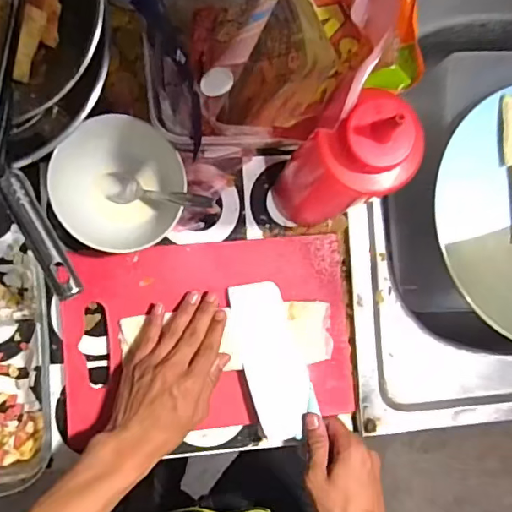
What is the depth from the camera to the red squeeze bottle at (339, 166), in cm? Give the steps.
Edges: (283, 218), (413, 108)
True size across the line of sight: about 13.8 cm
Size in the image = sqrt((413 - 283)^2 + (218 - 108)^2) = 170 px
Focal length: about 490 px
Depth = focal length * true size / size in the image = 490 * 13.8 / 170 = 39.8 cm
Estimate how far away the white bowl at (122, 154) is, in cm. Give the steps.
Edges: (46, 183), (187, 183)
True size across the line of sight: about 13.2 cm
Size in the image = 187 - 46 = 141 px
Depth = focal length * true size / size in the image = 490 * 13.2 / 141 = 45.9 cm
